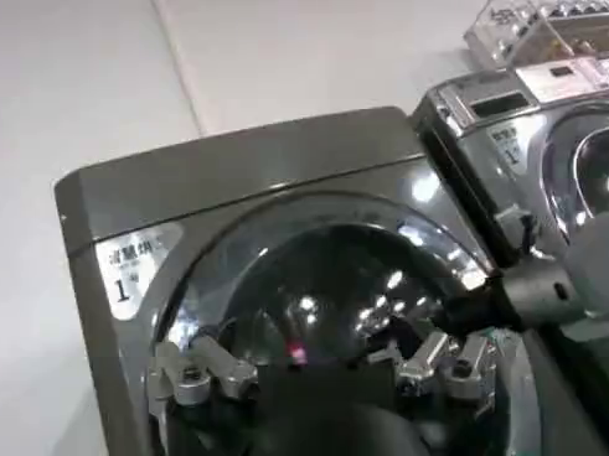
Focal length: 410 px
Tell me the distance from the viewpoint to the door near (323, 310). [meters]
0.639 meters
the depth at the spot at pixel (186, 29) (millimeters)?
2123 millimeters
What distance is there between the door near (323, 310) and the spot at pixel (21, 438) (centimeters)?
114.1 centimeters
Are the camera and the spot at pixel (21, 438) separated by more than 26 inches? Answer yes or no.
Yes
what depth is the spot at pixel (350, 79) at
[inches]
87.0 inches
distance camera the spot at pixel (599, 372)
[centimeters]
68.8 centimeters
